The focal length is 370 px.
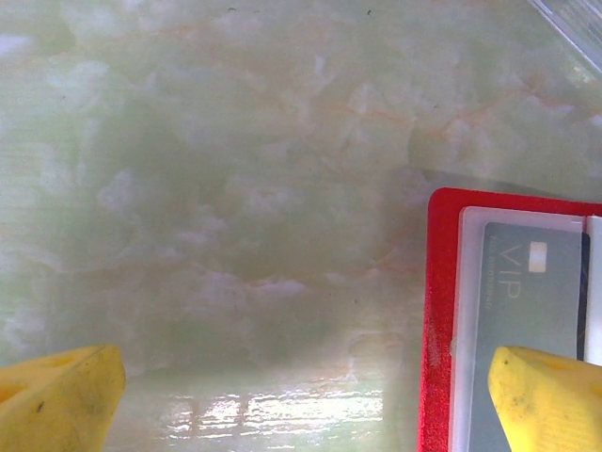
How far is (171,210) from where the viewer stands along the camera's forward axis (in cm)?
12.7

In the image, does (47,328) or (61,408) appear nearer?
(61,408)

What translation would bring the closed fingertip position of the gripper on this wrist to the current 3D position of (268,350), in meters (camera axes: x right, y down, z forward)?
(-0.013, 0.015, 0.036)

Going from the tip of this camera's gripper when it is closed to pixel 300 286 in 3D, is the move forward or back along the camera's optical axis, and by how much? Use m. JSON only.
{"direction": "forward", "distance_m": 0.038}

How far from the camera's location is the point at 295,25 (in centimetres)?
13.5

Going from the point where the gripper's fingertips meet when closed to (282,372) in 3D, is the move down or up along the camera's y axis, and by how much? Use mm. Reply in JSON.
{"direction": "down", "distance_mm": 23}

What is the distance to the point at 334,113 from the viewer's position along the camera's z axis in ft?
0.448

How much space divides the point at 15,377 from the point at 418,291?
122 millimetres

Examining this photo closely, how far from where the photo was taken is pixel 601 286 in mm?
149

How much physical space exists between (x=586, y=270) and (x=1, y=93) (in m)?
0.224

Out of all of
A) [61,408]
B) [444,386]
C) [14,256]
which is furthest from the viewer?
[444,386]

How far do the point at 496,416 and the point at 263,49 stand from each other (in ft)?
0.539

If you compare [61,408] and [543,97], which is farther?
[543,97]

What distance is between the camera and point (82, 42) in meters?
0.123

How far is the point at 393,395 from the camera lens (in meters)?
0.138

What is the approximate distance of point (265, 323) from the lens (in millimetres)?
131

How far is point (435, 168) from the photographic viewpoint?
14.2cm

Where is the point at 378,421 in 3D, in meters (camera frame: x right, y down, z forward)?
(0.029, 0.073, 0.137)

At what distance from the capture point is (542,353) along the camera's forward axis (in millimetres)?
85

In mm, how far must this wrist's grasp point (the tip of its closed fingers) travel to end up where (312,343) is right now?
40

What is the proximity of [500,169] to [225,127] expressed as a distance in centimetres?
10.8

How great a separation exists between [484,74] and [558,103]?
1.36 inches

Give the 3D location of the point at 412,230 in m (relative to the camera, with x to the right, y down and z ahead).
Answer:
(0.042, 0.002, 0.140)

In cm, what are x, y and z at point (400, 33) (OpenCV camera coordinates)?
(3.8, -7.4, 14.1)

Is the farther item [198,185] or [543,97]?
[543,97]

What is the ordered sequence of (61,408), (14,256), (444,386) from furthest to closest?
(444,386) → (14,256) → (61,408)

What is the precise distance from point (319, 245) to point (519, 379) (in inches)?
2.87
